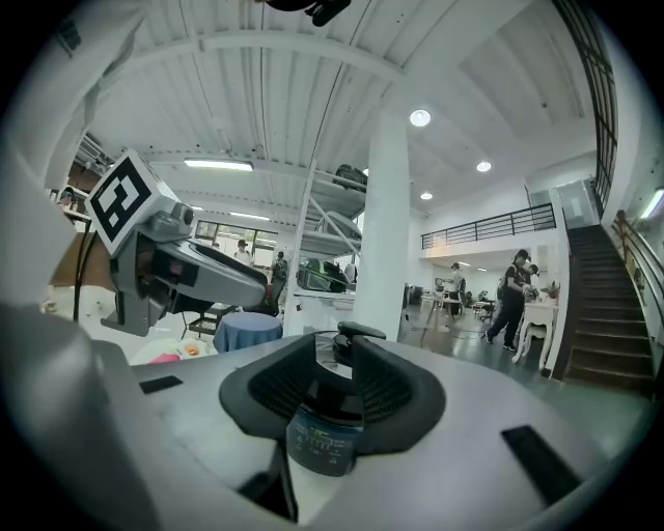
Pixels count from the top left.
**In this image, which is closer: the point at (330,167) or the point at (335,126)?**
point at (335,126)

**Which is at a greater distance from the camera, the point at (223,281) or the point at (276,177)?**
point at (276,177)

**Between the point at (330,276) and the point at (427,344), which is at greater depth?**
point at (427,344)

